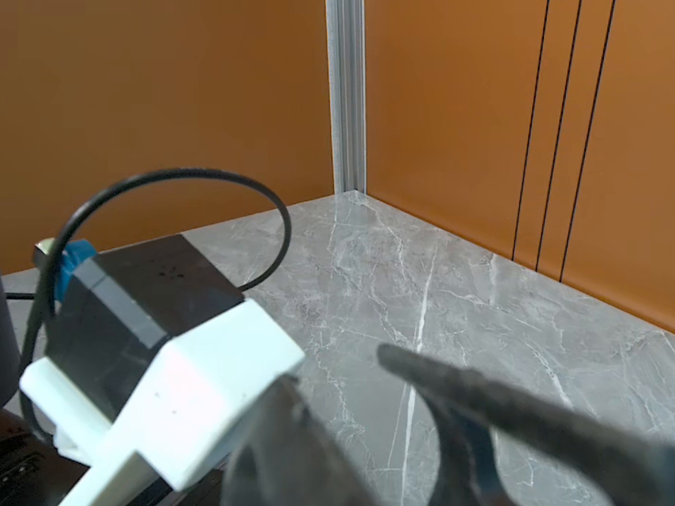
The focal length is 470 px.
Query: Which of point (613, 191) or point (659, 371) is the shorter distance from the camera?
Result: Point (659, 371)
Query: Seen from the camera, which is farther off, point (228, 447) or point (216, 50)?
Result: Point (216, 50)
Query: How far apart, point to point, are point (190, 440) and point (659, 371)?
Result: 411mm
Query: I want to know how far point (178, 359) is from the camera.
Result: 98mm
